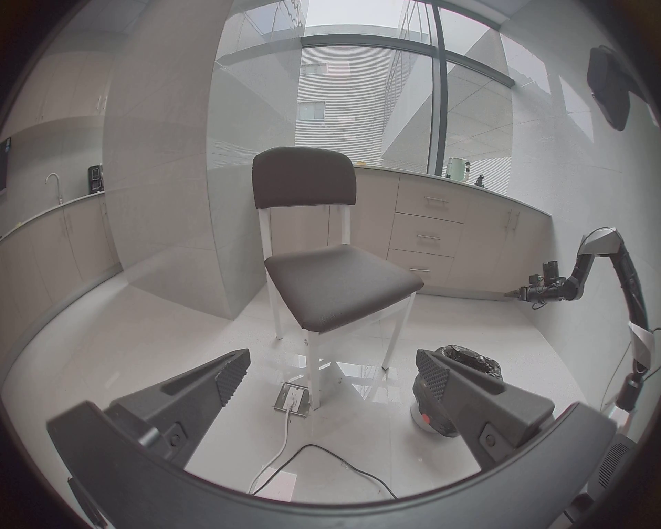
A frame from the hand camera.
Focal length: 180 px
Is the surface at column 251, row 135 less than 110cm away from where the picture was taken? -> Yes.
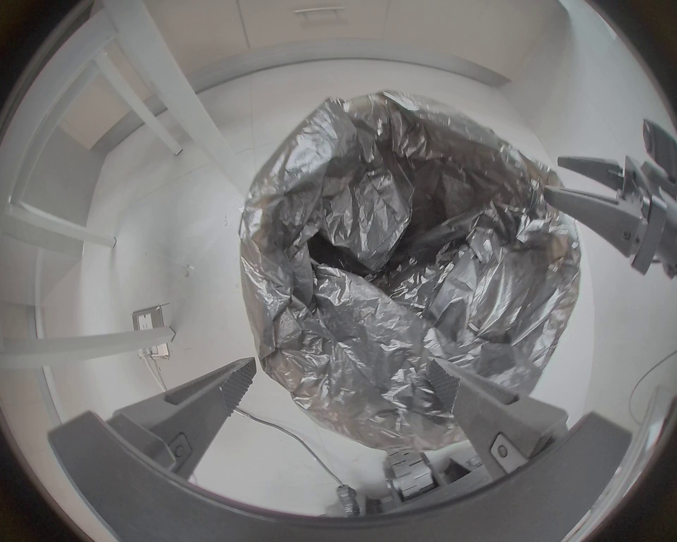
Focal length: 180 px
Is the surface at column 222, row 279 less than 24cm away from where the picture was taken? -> No.
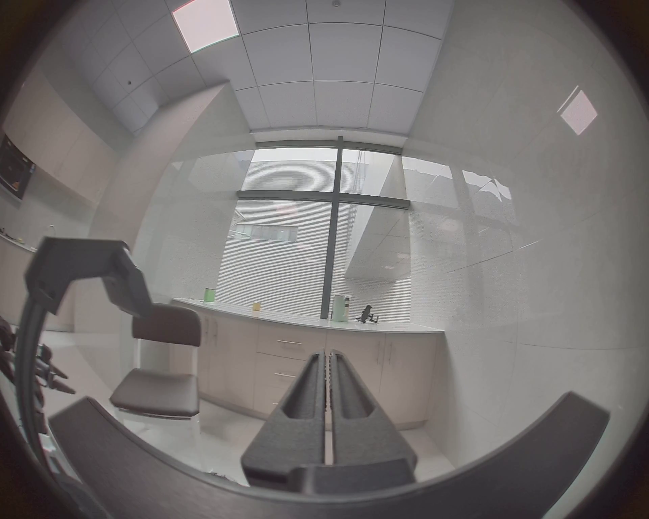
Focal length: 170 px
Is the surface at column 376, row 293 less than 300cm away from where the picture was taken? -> Yes.
